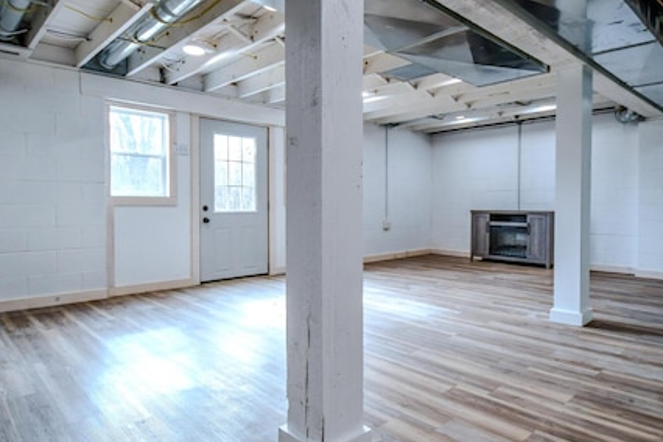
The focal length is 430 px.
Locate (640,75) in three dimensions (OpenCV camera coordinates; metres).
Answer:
(2.74, -1.29, 3.60)

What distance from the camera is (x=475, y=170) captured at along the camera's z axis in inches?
314

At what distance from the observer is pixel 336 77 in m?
1.71

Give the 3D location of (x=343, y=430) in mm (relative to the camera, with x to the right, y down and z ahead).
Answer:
(55, 848, 1794)

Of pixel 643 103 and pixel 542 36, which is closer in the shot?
pixel 542 36

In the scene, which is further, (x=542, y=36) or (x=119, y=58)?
(x=119, y=58)

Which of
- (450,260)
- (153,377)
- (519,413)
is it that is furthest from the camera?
(450,260)

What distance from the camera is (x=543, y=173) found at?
277 inches

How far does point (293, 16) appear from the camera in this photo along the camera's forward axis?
1771mm

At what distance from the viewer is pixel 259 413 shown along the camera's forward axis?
7.58ft

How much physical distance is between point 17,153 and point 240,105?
251 cm

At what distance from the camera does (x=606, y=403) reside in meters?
2.26

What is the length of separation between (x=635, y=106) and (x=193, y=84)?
5.49 metres

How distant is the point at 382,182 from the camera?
7.88m

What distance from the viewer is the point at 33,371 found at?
2914 millimetres

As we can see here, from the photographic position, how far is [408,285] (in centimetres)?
552

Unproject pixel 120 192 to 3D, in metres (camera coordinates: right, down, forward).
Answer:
(-2.37, -0.34, 5.11)

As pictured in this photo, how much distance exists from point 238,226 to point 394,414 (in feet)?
13.9

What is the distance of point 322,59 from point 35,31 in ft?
10.9

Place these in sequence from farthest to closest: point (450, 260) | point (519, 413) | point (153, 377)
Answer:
point (450, 260) > point (153, 377) > point (519, 413)

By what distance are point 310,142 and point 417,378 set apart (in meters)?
1.70

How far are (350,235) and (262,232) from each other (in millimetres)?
4611

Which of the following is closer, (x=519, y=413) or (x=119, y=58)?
(x=519, y=413)
